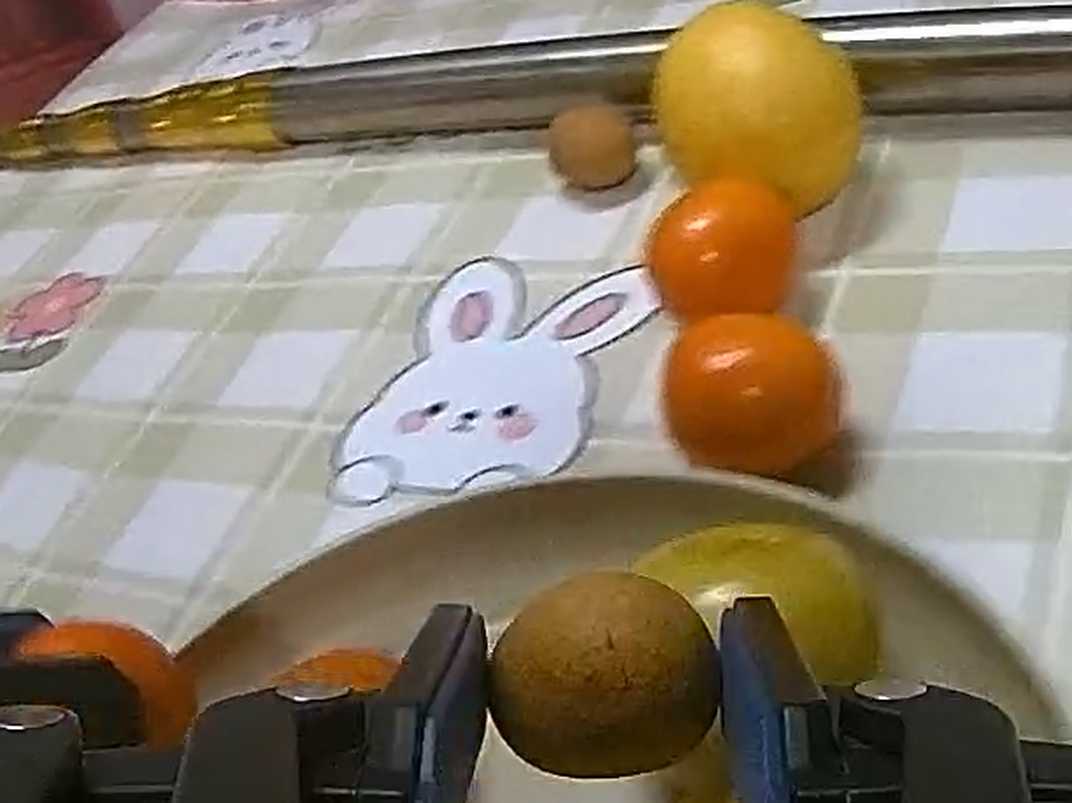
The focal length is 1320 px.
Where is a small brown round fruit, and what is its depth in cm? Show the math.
Pixel: (607, 672)
Edges: (603, 572), (603, 777)
Span in the image = 777 - 572 = 205 px
Real span ~ 2.1 cm
Depth = focal length * real span / span in the image = 1320 * 2.1 / 205 = 13.5 cm
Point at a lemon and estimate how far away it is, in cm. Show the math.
Pixel: (753, 93)
Edges: (655, 71), (861, 131)
Span in the image = sqrt((861 - 655)**2 + (131 - 71)**2) = 215 px
Real span ~ 5.9 cm
Depth = focal length * real span / span in the image = 1320 * 5.9 / 215 = 36.2 cm
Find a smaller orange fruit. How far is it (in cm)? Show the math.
Pixel: (753, 395)
Edges: (662, 393), (841, 393)
Span in the image = 841 - 662 = 179 px
Real span ~ 3.9 cm
Depth = focal length * real span / span in the image = 1320 * 3.9 / 179 = 28.8 cm
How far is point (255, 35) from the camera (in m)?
0.652
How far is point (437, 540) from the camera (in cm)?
28.1
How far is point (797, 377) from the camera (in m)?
0.281
